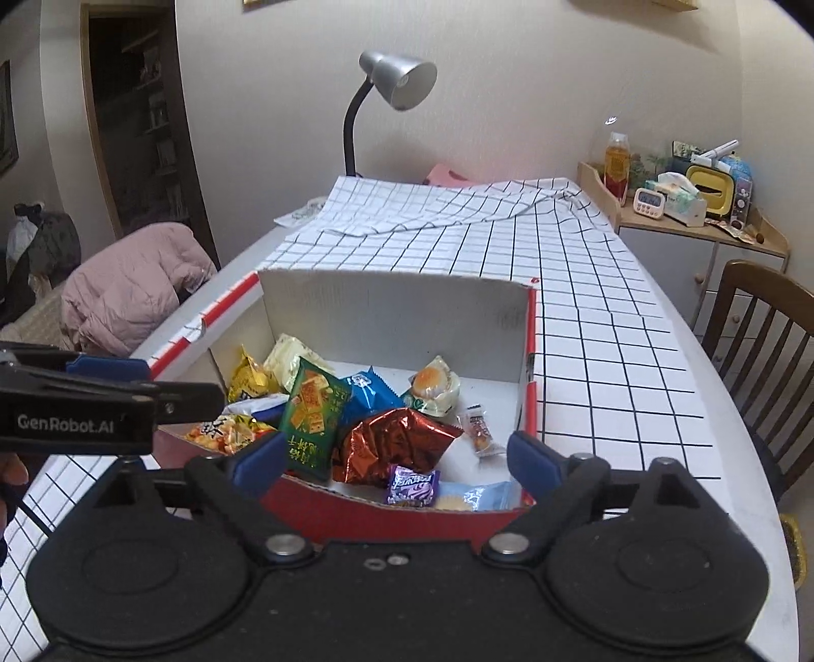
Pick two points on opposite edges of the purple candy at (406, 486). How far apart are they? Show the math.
Real span ≈ 3.3 cm
Edge pixels: (388, 484), (437, 490)
Apparent span = √((437 - 388)² + (490 - 484)²) = 49 px
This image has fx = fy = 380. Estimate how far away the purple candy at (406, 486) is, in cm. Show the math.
Depth = focal length × real span / apparent span = 380 × 3.3 / 49 = 25.6 cm
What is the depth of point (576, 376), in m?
0.364
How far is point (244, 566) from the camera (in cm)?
4.8
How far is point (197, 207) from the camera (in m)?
2.442
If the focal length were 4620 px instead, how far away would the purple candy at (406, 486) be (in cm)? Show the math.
Depth = focal length × real span / apparent span = 4620 × 3.3 / 49 = 311.1 cm
